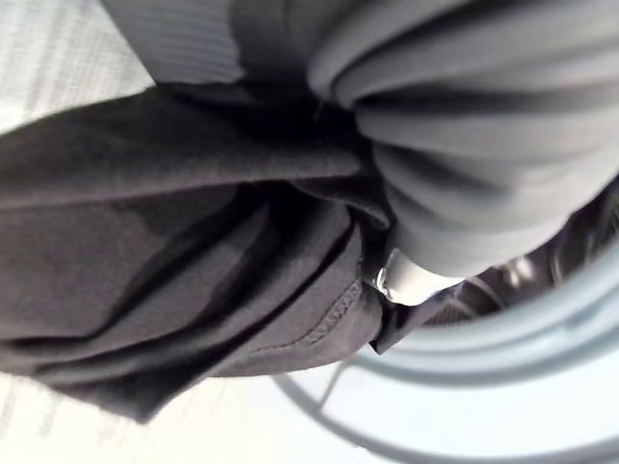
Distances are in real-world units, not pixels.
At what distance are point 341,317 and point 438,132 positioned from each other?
0.236 ft

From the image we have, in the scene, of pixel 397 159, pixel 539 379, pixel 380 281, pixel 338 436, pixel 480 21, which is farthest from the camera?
pixel 338 436

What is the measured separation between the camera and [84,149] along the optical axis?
6.9cm

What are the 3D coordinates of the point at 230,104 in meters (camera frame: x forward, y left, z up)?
(0.085, 0.024, 0.041)

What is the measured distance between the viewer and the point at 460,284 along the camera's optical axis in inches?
4.08

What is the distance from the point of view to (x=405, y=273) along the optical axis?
0.275 feet

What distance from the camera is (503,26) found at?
0.04 metres

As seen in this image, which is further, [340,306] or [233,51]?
[340,306]

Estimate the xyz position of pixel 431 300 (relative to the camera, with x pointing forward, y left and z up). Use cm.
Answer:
(10.4, -4.0, -1.8)

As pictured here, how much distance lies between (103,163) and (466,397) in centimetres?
19.8

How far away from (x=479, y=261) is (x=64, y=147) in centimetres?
10.1

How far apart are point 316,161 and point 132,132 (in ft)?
0.14

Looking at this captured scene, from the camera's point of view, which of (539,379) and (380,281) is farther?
(539,379)

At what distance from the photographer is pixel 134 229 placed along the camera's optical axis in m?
0.08

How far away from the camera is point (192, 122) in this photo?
0.248ft

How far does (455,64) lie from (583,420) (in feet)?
0.59

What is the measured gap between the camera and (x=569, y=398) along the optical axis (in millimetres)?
145

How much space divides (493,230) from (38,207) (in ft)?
0.33

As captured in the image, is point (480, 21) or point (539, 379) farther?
point (539, 379)

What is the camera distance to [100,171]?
0.218 feet

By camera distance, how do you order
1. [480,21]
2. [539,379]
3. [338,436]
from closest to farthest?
[480,21] < [539,379] < [338,436]

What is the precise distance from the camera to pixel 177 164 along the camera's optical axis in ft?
0.22

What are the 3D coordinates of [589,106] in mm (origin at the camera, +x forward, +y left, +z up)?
(42, -38, 20)
